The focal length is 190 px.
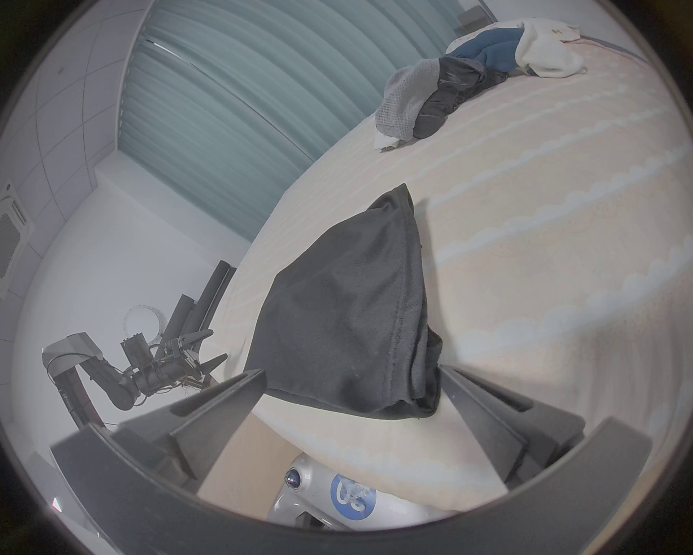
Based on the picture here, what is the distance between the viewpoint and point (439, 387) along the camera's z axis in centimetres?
9.5

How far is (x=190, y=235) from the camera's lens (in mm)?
1950

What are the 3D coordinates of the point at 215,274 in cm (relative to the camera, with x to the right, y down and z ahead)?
(-168.0, -3.6, 211.6)

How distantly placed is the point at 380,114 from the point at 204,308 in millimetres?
2466

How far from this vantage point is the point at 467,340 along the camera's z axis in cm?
10.0

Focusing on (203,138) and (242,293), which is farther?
(203,138)

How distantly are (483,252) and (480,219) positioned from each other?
0.04 m

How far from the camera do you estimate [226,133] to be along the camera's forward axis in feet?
4.20

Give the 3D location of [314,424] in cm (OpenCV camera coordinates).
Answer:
(-2.9, 13.4, 14.2)

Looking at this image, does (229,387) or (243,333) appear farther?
(243,333)

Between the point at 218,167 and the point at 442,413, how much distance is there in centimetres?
241.3

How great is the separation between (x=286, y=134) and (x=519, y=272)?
1.83m

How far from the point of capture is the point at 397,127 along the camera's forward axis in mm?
272

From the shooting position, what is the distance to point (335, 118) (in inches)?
46.35

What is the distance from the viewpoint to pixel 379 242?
0.17m

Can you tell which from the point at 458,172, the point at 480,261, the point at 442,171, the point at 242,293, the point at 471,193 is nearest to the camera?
the point at 480,261

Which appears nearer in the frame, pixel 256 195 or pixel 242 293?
pixel 242 293

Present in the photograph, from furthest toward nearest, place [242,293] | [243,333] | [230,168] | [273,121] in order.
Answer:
[230,168] > [273,121] > [242,293] > [243,333]

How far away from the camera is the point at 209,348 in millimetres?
627

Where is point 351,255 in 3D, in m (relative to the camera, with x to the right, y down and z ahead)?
(0.005, -0.022, 0.190)

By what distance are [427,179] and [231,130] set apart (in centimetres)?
197.3

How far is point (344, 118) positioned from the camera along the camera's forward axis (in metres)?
1.17

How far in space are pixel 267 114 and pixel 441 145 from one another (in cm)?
167.9
